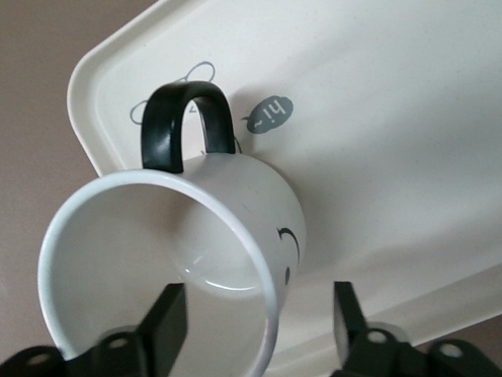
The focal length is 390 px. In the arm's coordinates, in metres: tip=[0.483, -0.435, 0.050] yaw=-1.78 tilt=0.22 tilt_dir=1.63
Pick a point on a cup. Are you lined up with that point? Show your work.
Cup: pixel (102, 271)
Spot straight below the gripper: (287, 251)
Gap right in the picture ≈ -0.069 m
Gap up in the picture ≈ 0.011 m (as if seen from straight overhead; perspective puts the point's pixel below the landing spot)
Picture right, in the arm's axes = (cos(yaw), sin(yaw)) = (cos(-1.78), sin(-1.78)) = (-0.208, -0.978)
Picture up, in the arm's axes = (-sin(yaw), cos(yaw)) = (0.978, -0.208)
Move = gap right × picture right + gap up × picture up = -0.069 × (-0.208, -0.978) + 0.011 × (0.978, -0.208) = (0.025, 0.065) m
Goal = tip + move = (0.483, -0.435) + (0.025, 0.065) = (0.508, -0.370) m
Distance to move = √(0.025² + 0.065²) = 0.070 m
Lined up (within 0.02 m)? 0.070 ≥ 0.02, so no
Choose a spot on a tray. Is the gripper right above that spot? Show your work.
Tray: pixel (404, 57)
Spot straight below the gripper: (287, 251)
Gap right in the picture ≈ 0.060 m
Gap up in the picture ≈ 0.103 m
Picture right, in the arm's axes = (cos(yaw), sin(yaw)) = (cos(-1.78), sin(-1.78)) = (-0.208, -0.978)
Picture up, in the arm's axes = (-sin(yaw), cos(yaw)) = (0.978, -0.208)
Move = gap right × picture right + gap up × picture up = 0.060 × (-0.208, -0.978) + 0.103 × (0.978, -0.208) = (0.088, -0.080) m
Goal = tip + move = (0.483, -0.435) + (0.088, -0.080) = (0.571, -0.515) m
Distance to move = √(0.088² + (-0.080)²) = 0.119 m
Lined up (within 0.02 m)? 0.119 ≥ 0.02, so no
